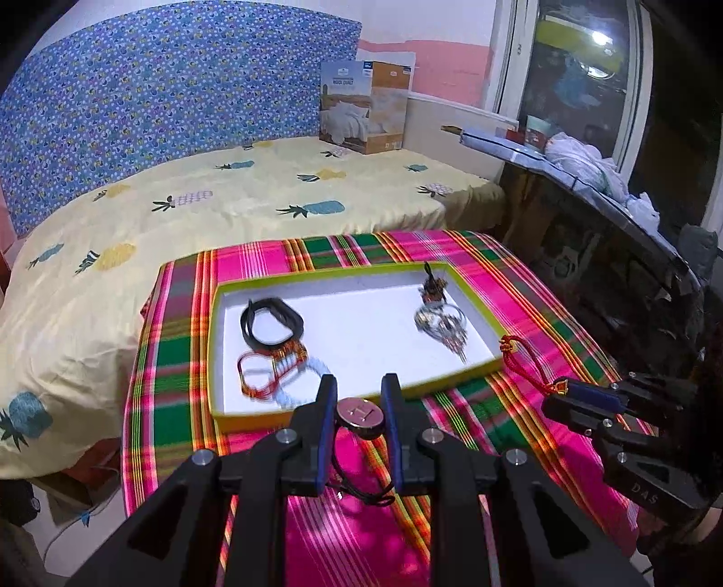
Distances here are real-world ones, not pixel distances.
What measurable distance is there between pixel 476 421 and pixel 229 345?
0.24 meters

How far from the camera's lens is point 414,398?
0.757ft

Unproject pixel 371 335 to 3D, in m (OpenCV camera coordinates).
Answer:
(0.014, 0.026, 0.278)

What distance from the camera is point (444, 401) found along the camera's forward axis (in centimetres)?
23.2

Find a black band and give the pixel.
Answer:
(271, 323)

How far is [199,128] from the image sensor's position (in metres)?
0.91

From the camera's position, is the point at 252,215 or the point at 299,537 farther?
the point at 252,215

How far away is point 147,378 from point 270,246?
243 mm

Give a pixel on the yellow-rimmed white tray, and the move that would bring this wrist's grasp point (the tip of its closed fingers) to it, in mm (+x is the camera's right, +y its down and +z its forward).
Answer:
(361, 331), offset (5, -13, 149)

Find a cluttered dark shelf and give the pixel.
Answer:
(610, 226)

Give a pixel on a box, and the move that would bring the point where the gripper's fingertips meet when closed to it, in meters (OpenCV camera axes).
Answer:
(362, 113), offset (0.024, -0.993, 0.979)

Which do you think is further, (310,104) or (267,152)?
(310,104)

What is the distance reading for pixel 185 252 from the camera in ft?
1.54

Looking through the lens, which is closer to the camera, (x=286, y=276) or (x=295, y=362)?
(x=295, y=362)

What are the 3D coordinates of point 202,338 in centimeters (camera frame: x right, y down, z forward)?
(-15.4, 2.9, 24.5)

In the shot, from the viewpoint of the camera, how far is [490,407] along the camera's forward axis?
0.753 feet

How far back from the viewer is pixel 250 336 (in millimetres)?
242

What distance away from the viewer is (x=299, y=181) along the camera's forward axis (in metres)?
0.82

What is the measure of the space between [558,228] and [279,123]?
151.3 centimetres

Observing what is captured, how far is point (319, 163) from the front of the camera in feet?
3.33

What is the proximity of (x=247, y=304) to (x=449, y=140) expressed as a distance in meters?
1.38
